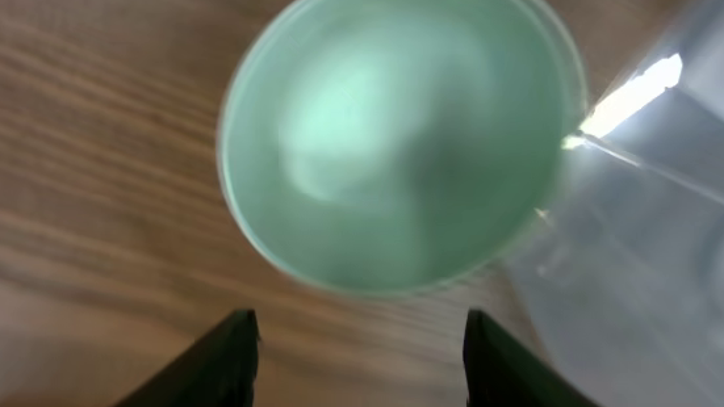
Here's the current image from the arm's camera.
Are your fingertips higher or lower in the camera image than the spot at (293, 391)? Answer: Higher
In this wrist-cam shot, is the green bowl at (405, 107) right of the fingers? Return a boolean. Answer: True
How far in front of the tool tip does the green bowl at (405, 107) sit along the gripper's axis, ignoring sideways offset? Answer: ~10.6 centimetres
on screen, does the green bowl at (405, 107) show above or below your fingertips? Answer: Above
